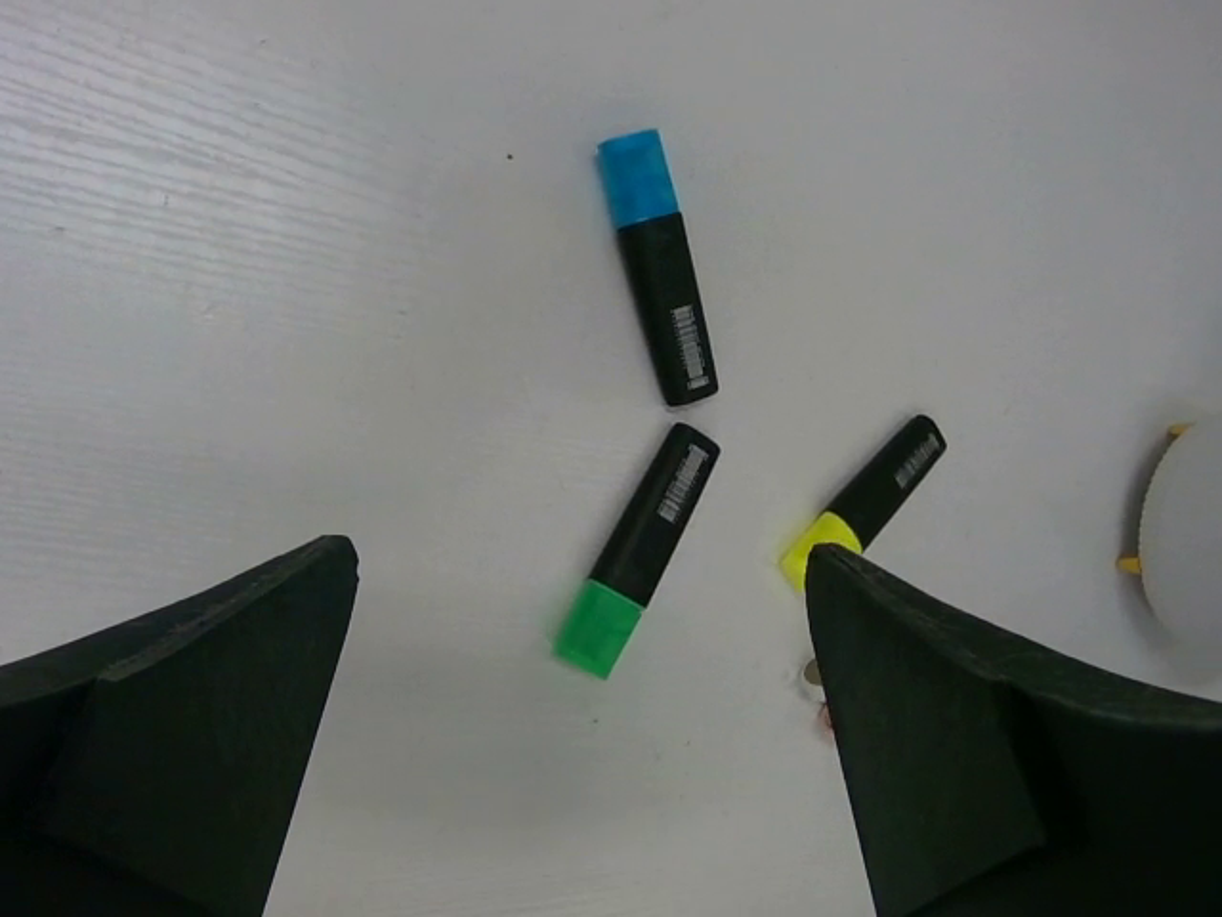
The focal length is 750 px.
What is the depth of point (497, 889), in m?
0.29
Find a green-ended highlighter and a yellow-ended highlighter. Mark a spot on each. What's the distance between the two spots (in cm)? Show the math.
Green-ended highlighter: at (631, 568), depth ≈ 29.0 cm
Yellow-ended highlighter: at (863, 507), depth ≈ 33.6 cm
Gap in the image plane ≈ 10.9 cm
Depth gap = 33.6 - 29.0 = 4.6 cm
Straight-line distance = √(gap in the image plane² + depth gap²) = √(10.9² + 4.6²) = 11.8 cm
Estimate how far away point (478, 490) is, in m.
0.28
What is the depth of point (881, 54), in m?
0.34
